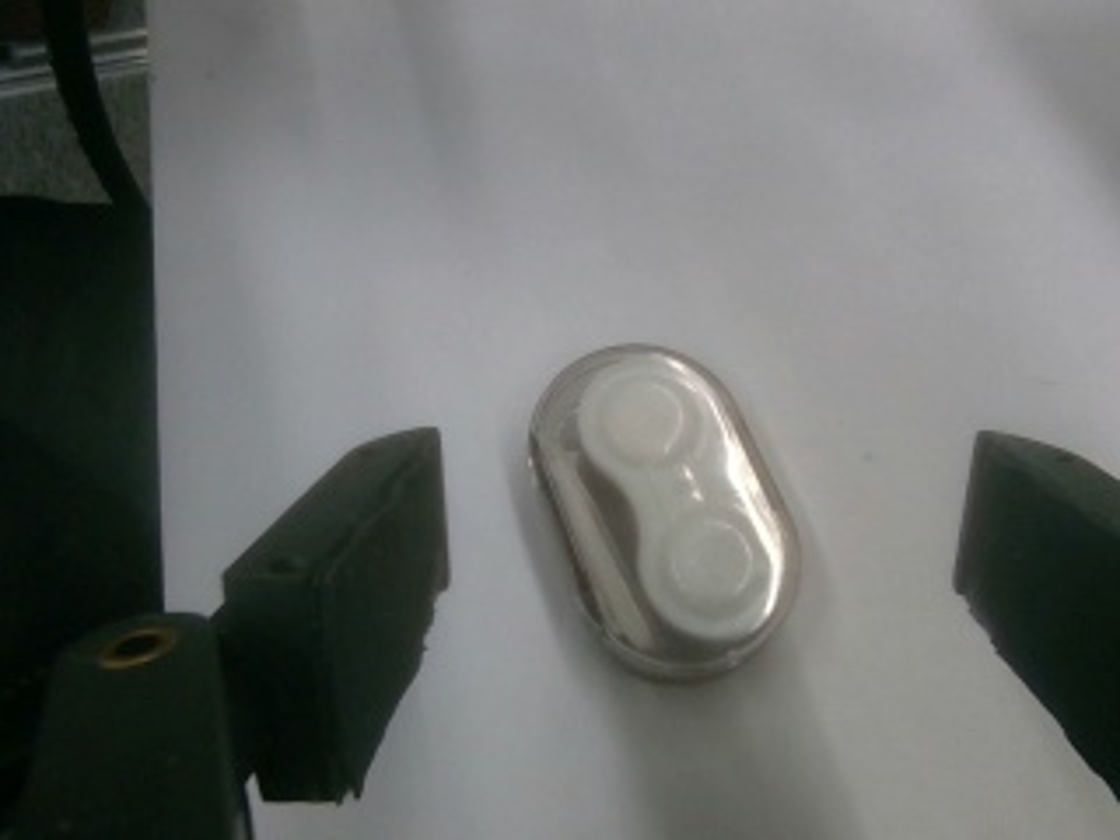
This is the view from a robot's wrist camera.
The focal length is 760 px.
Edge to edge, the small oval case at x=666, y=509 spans 4.0 cm.
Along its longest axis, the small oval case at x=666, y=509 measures 6.7 cm.
